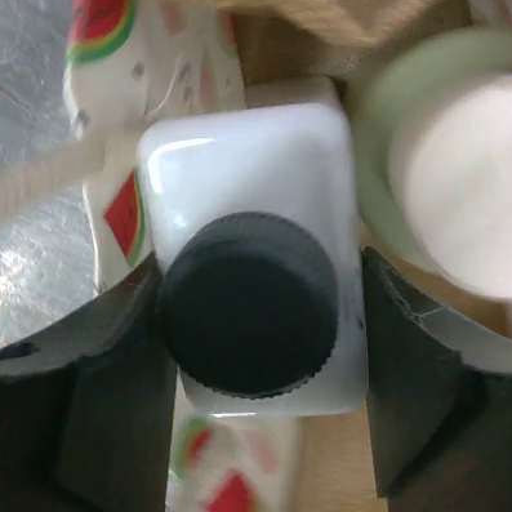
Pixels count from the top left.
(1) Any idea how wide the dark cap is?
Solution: 0.034 m
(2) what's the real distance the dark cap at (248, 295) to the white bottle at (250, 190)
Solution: Around 0.025 m, point to point.
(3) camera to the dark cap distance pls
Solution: The depth is 0.093 m.
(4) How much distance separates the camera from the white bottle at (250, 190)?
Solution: 0.108 m.
